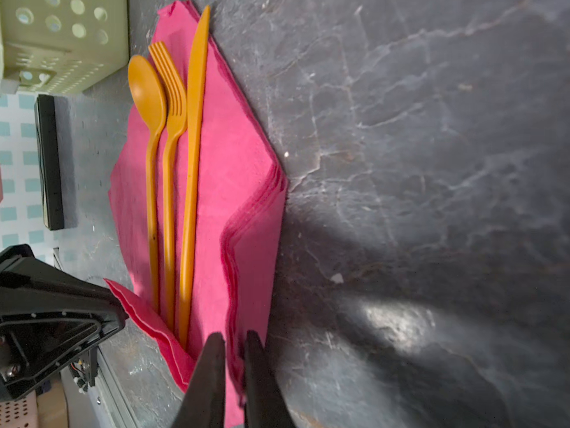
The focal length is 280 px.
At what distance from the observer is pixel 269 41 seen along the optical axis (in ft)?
0.36

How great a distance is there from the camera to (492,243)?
0.08m

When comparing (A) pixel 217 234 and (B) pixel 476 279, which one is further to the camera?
(A) pixel 217 234

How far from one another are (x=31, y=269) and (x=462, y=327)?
0.22 meters

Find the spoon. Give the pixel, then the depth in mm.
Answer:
(147, 99), 161 mm

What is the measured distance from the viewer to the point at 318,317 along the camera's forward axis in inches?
4.35

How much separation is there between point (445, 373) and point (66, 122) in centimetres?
53.0

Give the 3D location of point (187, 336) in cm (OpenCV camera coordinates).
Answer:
(-6.2, 7.2, 17.0)

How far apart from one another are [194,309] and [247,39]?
0.14 m

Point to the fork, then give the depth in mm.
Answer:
[173, 99], 153 mm

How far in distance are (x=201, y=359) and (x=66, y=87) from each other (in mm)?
335

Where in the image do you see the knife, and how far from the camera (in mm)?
(194,129), 141 mm

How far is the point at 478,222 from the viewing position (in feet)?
0.26

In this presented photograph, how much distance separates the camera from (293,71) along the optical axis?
0.10 m

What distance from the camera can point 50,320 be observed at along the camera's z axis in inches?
5.56

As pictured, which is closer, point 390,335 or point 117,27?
point 390,335

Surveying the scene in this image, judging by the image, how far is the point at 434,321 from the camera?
87mm

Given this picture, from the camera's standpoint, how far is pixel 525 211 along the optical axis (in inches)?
2.84

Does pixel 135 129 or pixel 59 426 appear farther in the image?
pixel 59 426

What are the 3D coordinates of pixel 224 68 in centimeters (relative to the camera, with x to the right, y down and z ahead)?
(-2.9, -6.5, 12.5)
